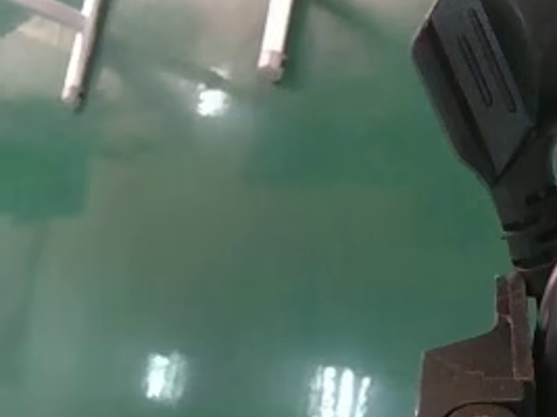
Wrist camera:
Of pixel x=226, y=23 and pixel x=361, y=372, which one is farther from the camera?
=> pixel x=226, y=23
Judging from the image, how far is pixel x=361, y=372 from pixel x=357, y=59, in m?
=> 0.66
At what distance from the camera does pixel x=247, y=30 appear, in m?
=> 2.22
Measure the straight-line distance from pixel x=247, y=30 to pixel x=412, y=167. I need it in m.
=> 0.65
